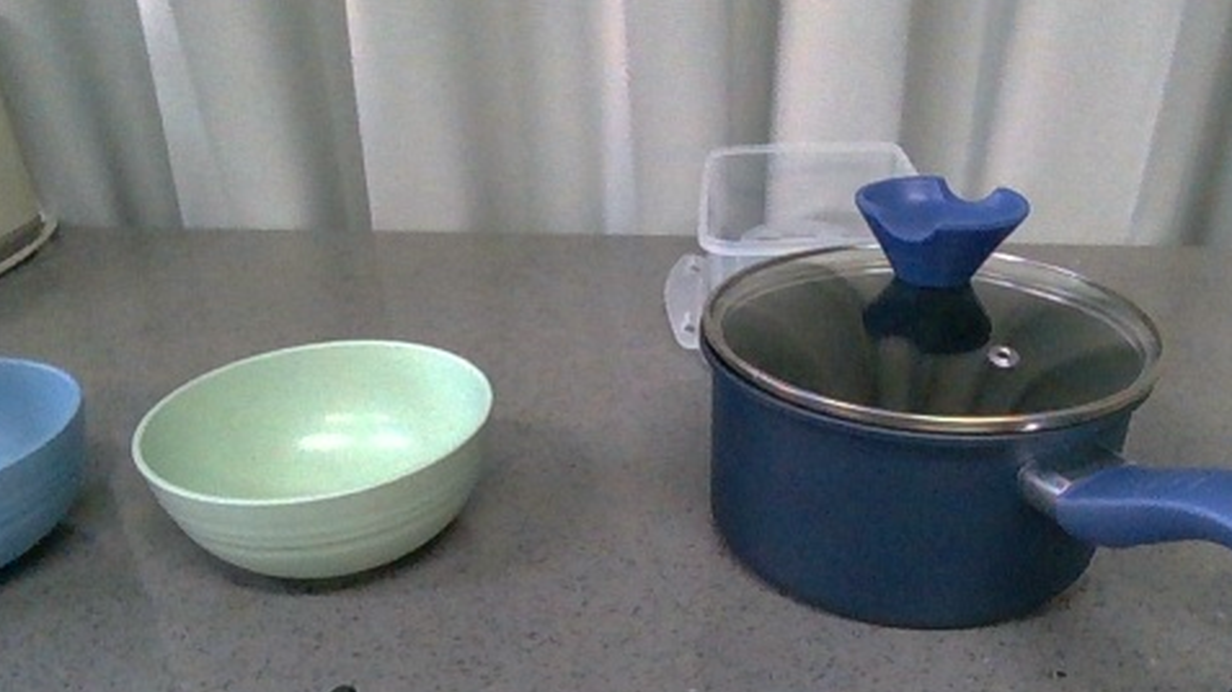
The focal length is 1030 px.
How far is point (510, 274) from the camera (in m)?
0.697
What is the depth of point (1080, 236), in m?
0.753
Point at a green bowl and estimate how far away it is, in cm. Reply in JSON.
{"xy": [316, 450], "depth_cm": 45.2}
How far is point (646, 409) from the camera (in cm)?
52.4
